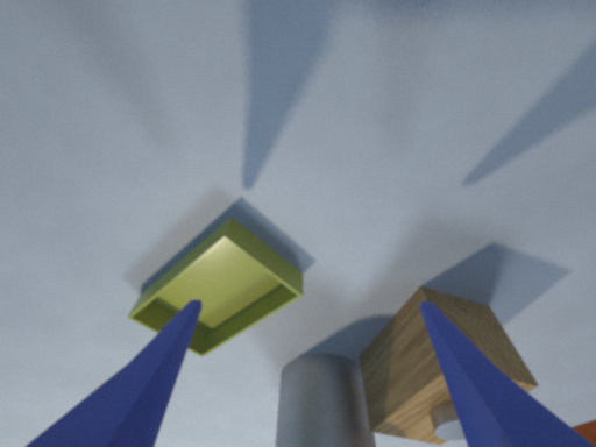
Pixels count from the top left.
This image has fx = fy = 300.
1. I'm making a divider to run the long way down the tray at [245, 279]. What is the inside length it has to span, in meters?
About 0.099 meters.
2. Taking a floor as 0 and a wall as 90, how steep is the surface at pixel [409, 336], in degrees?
About 90 degrees.
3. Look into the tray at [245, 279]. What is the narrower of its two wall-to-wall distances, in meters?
About 0.059 meters.
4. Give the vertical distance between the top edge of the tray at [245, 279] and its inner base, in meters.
About 0.017 meters.
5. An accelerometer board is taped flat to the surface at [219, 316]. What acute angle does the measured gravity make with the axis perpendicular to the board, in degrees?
About 0 degrees.
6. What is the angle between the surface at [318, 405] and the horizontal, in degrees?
About 89 degrees.
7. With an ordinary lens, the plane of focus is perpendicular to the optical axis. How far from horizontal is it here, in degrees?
About 35 degrees.
